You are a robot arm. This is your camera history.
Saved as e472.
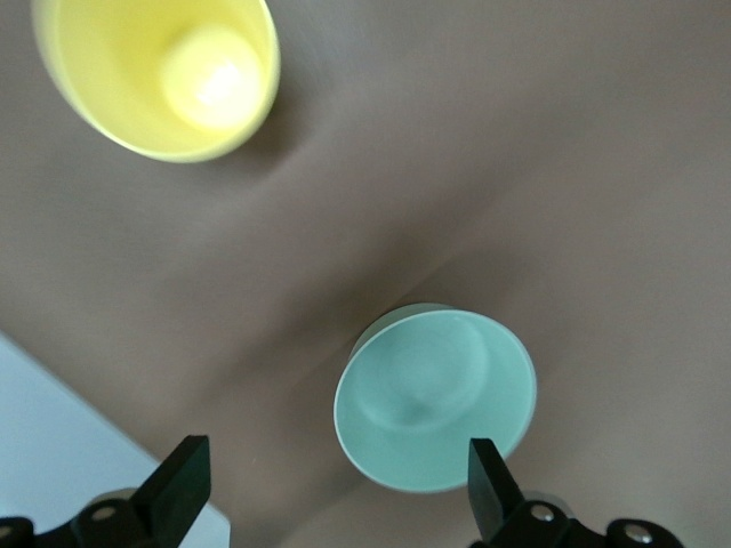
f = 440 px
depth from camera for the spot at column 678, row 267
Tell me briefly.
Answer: About 29 centimeters from the camera.
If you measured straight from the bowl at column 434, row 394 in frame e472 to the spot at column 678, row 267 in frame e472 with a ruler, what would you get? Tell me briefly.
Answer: Around 18 centimeters.
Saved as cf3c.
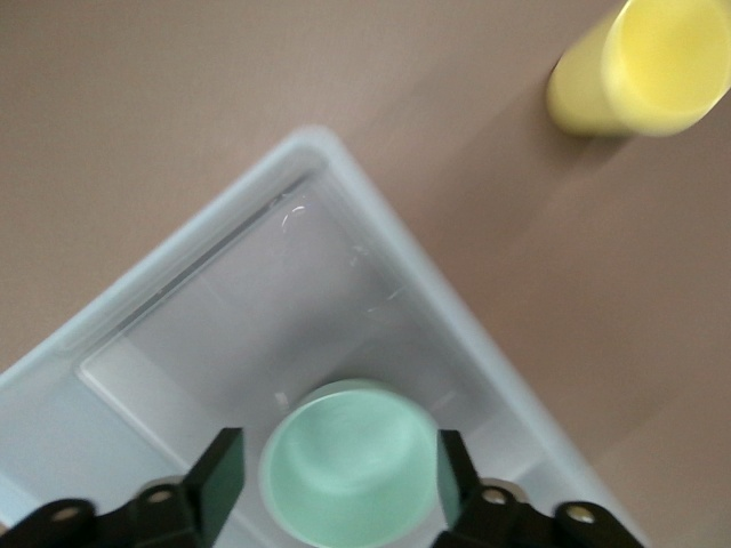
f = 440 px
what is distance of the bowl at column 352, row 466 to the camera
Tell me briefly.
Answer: I'd say 34 centimeters.
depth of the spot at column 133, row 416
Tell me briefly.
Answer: Its depth is about 32 centimeters.
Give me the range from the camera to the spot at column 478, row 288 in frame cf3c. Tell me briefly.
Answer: 32 centimeters from the camera.
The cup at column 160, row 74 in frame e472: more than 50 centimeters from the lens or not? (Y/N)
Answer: N.
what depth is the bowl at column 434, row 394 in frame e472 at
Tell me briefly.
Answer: Estimated at 30 centimeters.
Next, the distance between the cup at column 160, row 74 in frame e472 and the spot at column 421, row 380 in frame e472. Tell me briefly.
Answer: It comes to 23 centimeters.
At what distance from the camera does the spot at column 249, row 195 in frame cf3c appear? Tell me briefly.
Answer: About 29 centimeters from the camera.
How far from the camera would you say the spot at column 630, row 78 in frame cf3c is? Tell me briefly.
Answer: Somewhere near 23 centimeters.
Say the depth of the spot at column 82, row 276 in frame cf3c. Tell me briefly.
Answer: The spot at column 82, row 276 in frame cf3c sits about 29 centimeters away.
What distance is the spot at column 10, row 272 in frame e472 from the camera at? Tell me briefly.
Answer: Around 24 centimeters.
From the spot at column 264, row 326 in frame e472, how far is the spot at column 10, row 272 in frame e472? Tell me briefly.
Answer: Around 14 centimeters.
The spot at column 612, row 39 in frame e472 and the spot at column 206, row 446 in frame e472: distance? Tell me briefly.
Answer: Roughly 28 centimeters in a straight line.
